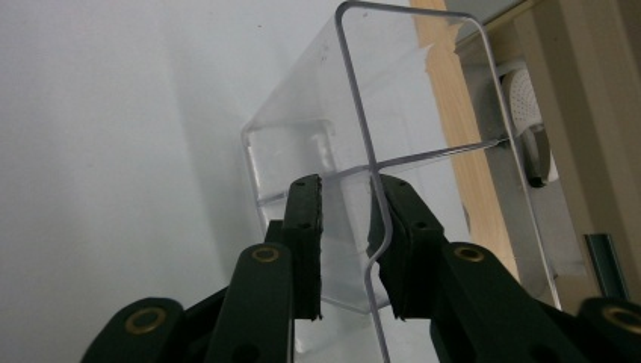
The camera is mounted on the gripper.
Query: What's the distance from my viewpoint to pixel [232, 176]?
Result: 17 centimeters
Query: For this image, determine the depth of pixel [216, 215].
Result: 16 centimeters
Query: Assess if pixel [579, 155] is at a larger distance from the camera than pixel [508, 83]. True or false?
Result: false
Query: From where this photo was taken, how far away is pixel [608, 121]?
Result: 101 centimeters
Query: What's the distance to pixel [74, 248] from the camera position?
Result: 13 centimeters
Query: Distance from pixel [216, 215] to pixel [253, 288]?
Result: 11 centimeters
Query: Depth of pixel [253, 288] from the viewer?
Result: 6 centimeters
